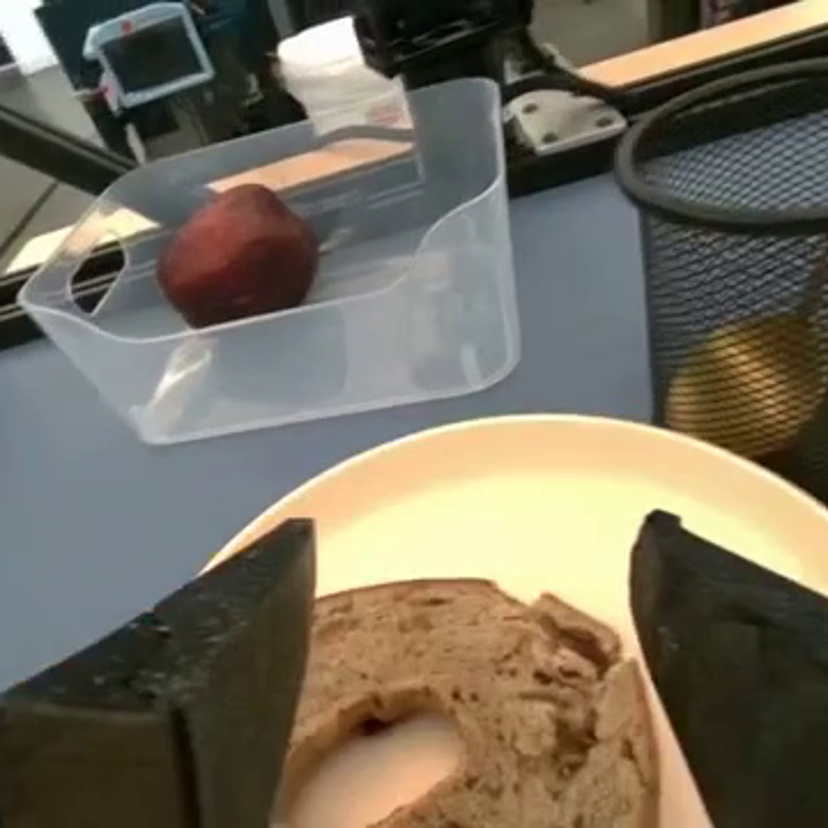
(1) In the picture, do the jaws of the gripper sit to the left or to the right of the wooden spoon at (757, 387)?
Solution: left
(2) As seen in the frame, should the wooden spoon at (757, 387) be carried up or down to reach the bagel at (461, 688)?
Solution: down
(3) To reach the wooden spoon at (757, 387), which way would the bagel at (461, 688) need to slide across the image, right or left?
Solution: right
